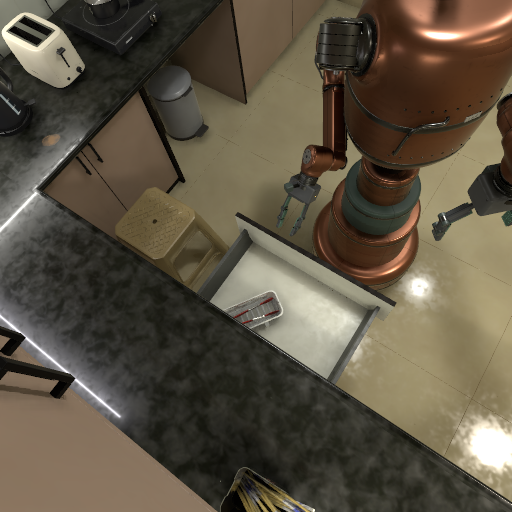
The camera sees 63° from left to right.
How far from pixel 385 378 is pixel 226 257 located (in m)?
1.026

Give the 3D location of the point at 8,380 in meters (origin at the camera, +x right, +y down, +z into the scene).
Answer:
(-0.243, 0.122, 0.412)

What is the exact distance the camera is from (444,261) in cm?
216.8

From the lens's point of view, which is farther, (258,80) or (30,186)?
(258,80)

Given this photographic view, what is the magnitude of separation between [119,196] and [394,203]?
1.303m

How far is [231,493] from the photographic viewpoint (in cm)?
107.6

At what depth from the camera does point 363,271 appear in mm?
1979

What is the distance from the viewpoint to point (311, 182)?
134.1cm

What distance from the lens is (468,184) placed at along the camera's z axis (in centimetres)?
232.6

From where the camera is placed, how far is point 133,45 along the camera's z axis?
6.013ft

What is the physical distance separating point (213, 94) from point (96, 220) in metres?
1.243

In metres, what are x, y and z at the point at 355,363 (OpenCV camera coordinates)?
(0.478, 0.517, 2.013)

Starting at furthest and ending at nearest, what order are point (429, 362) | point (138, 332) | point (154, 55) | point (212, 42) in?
point (212, 42) → point (429, 362) → point (154, 55) → point (138, 332)

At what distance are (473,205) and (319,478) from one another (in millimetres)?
814

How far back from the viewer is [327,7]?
9.707 ft

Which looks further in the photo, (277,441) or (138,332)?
(138,332)

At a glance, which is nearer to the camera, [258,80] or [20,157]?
[20,157]

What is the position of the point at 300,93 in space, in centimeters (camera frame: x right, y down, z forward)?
(28.5, -104.1, 268.2)

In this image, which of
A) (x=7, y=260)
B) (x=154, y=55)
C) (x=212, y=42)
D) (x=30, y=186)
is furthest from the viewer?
(x=212, y=42)

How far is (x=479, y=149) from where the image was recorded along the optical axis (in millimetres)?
2405

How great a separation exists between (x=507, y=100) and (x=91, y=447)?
2.474ft

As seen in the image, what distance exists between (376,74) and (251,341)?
2.655 ft

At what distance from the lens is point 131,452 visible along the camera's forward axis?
46.0cm
